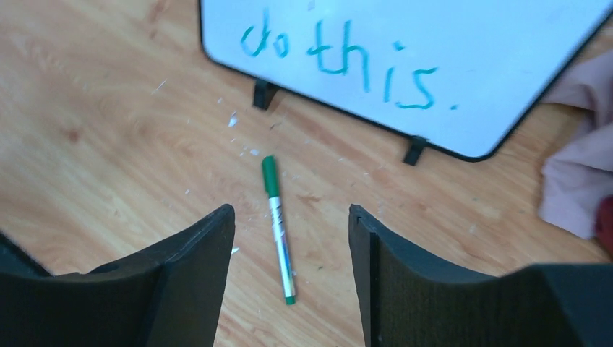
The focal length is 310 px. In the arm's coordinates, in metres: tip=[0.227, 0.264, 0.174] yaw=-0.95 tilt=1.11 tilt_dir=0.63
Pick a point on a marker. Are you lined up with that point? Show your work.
Marker: pixel (278, 228)
Spot straight below the gripper: (301, 231)
Offset right in the picture ≈ -0.022 m
Offset up in the picture ≈ 0.002 m
Picture right, in the arm's axes = (cos(yaw), sin(yaw)) = (cos(-0.95), sin(-0.95)) = (0.582, -0.813)
Picture up, in the arm's axes = (-sin(yaw), cos(yaw)) = (0.813, 0.582)
Move = offset right · picture right + offset up · picture up = -0.022 · (0.582, -0.813) + 0.002 · (0.813, 0.582) = (-0.011, 0.019) m
Goal = tip + move = (0.227, 0.264) + (-0.011, 0.019) = (0.216, 0.283) m
Distance to move = √((-0.011)² + 0.019²) = 0.022 m
Lined up (within 0.02 m)? 0.022 ≥ 0.02, so no
